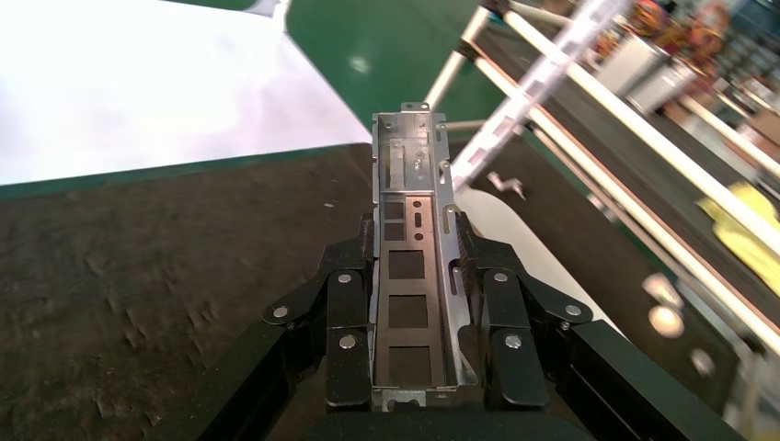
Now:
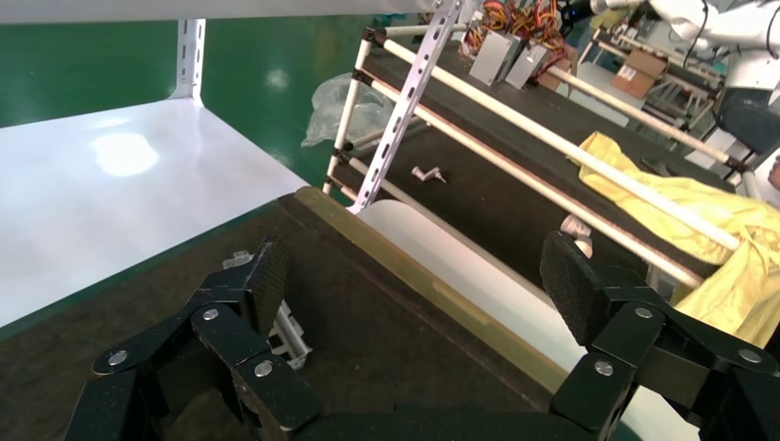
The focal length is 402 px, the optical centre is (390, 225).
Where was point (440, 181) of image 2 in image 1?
[518, 195]
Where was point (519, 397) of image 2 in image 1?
out of view
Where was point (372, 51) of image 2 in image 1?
[490, 25]
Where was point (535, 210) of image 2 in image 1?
[618, 258]
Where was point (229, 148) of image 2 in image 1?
[298, 81]
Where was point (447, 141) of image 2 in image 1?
[533, 155]
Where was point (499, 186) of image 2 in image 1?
[582, 219]
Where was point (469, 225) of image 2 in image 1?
hidden
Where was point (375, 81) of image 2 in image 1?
[484, 59]
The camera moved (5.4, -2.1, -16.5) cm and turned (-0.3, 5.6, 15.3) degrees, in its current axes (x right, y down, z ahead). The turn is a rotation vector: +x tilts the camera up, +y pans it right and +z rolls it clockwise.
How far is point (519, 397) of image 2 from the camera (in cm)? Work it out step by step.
Same point in image 1: out of view, so can't triangulate
Estimated depth ≈ 41.0 cm
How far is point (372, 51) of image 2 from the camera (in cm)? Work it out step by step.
Same point in image 1: (490, 25)
Lens distortion: small
Without the rotation = (490, 25) rotated by (0.3, -5.6, -15.3) degrees = (394, 11)
Shift in y = 11 - 51 = -40 px
Pixels from centre = 11 - 225 = -214 px
Depth = (focal length × move down - pixels from centre × move ahead) / shift = (402 × (-2.1) - (-214) × (-16.5)) / (-40) = (-844.2 - 3531) / (-40) = -4375.2 / (-40) = 109.4 cm
